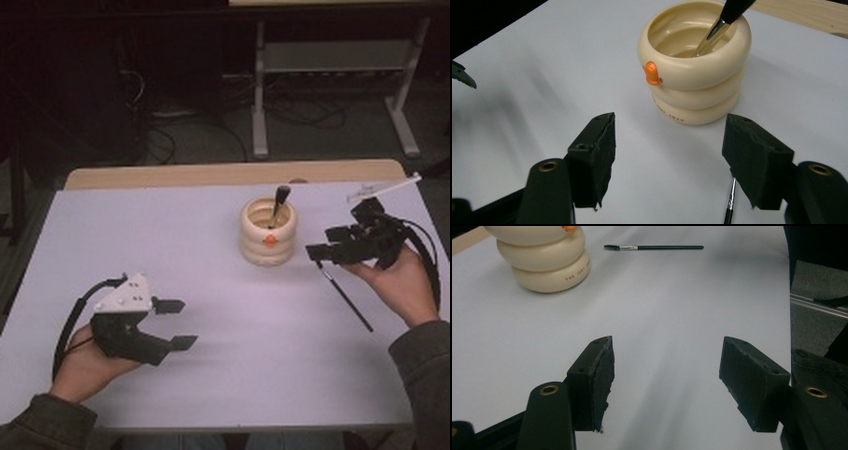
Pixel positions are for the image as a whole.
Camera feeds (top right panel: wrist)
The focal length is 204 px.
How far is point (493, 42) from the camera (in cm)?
45.5
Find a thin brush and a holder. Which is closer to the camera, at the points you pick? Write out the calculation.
Thin brush: pixel (730, 205), depth ~ 18.7 cm
Holder: pixel (694, 70), depth ~ 16.3 cm
Compare the depths: 16.3 < 18.7
Closer to the camera: holder
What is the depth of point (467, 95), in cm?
37.9
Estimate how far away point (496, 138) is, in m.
0.31
